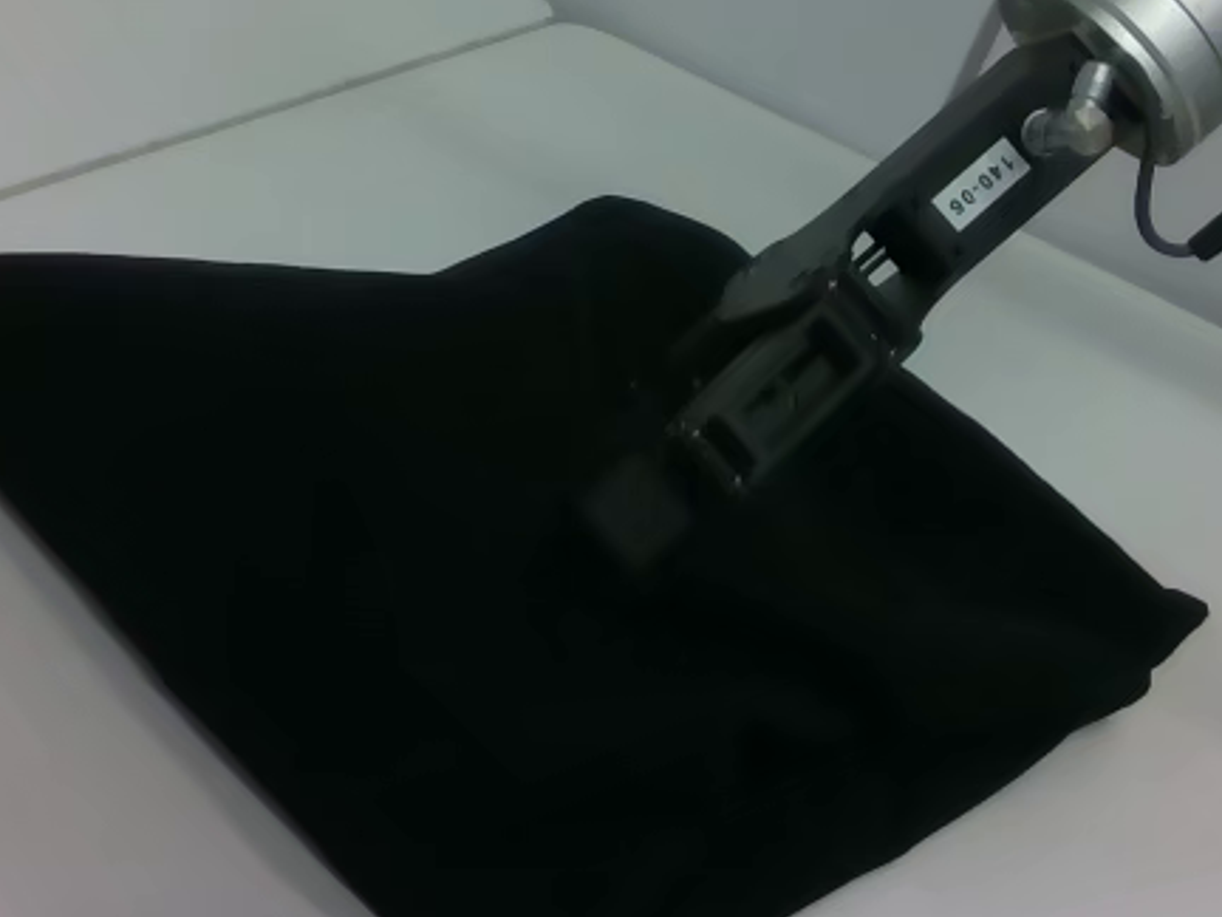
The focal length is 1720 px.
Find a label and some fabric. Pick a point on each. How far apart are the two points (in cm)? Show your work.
Label: at (999, 168), depth: about 42.4 cm
Fabric: at (304, 479), depth: about 45.6 cm
Difference across the image: about 19.2 cm
Depth difference = 45.6 - 42.4 = 3.2 cm
Straight-line distance = sqrt(difference across the image^2 + depth difference^2) = sqrt(19.2^2 + 3.2^2) = 19.5 cm
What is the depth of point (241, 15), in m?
0.748
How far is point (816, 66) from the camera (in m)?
0.875
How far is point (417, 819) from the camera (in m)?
0.362
